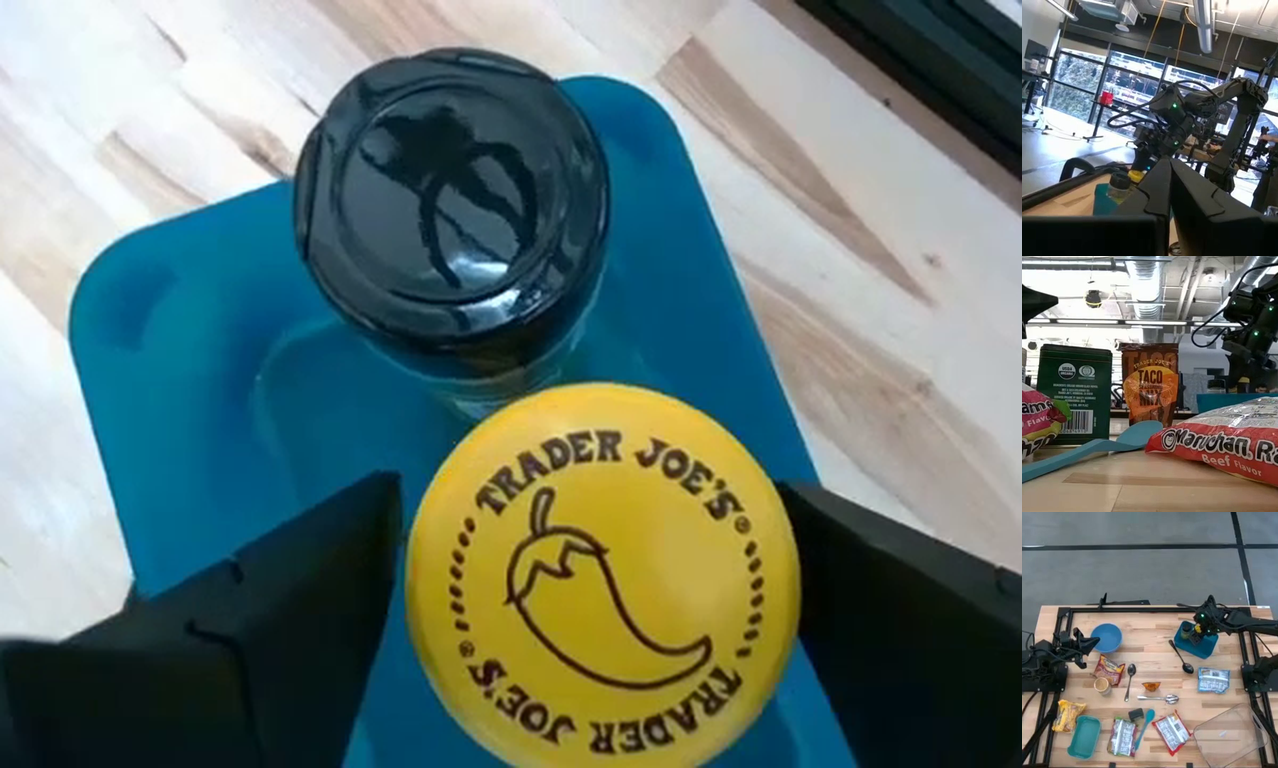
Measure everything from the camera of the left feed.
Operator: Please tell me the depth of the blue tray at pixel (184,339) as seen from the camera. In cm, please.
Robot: 16.2
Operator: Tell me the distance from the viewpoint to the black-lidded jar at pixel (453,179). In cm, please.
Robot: 9.1
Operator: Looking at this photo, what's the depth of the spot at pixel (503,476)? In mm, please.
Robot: 83
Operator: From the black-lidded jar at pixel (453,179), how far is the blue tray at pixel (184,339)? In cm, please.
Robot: 10.0
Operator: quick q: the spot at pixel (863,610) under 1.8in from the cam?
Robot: nope
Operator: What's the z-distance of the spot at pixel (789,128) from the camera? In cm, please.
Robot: 20.5
